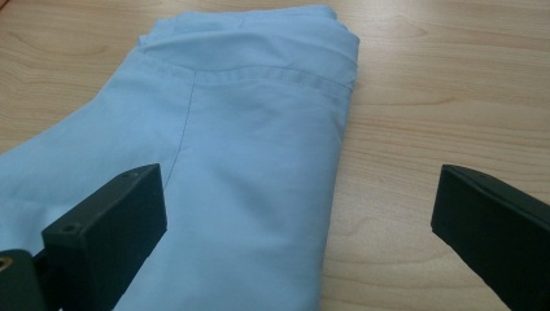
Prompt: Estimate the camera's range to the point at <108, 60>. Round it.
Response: around 23 cm

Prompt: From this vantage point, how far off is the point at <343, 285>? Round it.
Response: around 15 cm

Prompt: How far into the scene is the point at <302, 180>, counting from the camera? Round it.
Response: around 14 cm

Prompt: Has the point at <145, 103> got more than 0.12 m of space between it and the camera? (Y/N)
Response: Y

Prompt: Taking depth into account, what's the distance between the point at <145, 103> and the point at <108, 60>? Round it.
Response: around 9 cm

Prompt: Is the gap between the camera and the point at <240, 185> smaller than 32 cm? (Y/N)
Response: Y

